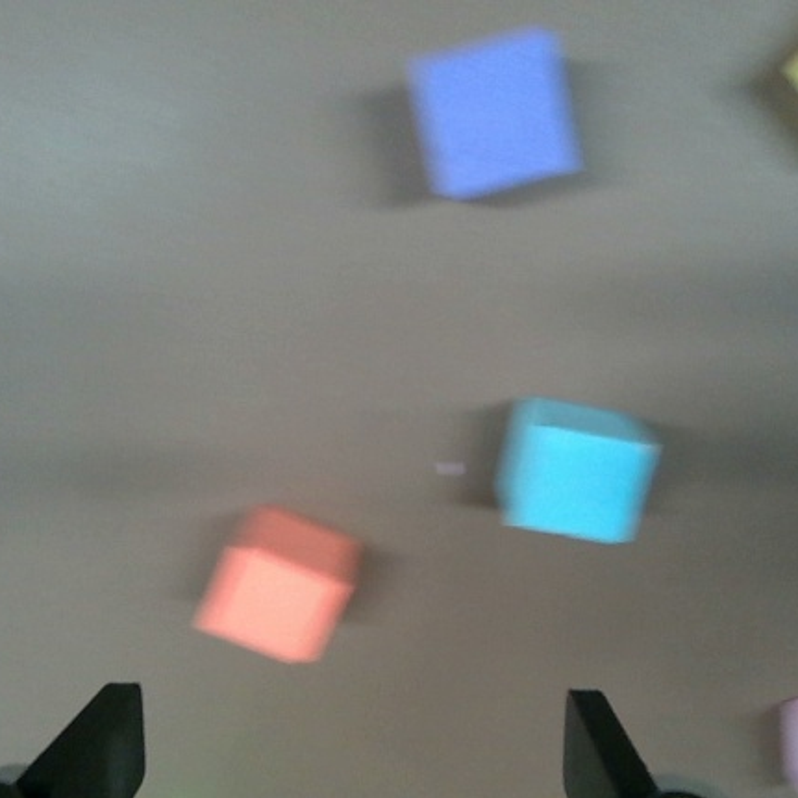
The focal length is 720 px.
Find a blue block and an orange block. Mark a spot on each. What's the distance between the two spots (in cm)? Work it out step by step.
Blue block: pixel (576, 471), depth ≈ 37.1 cm
Orange block: pixel (274, 586), depth ≈ 40.9 cm
Difference across the image ≈ 17.6 cm
Depth difference = 40.9 − 37.1 = 3.8 cm
Total distance = √(difference across the image² + depth difference²) = √(17.6² + 3.8²) = 18.0 cm
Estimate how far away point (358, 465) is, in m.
0.44
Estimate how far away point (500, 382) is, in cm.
42.1
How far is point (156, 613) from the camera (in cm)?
47.6
